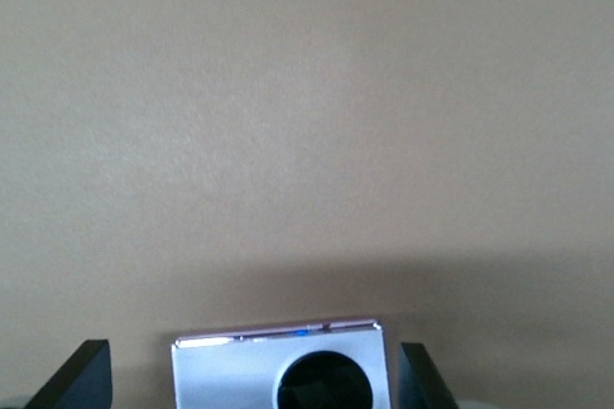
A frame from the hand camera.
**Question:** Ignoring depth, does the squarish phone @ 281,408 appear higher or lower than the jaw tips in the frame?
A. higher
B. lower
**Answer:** B

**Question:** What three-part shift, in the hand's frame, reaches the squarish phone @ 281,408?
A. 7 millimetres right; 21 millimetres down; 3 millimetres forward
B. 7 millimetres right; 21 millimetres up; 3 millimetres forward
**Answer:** A

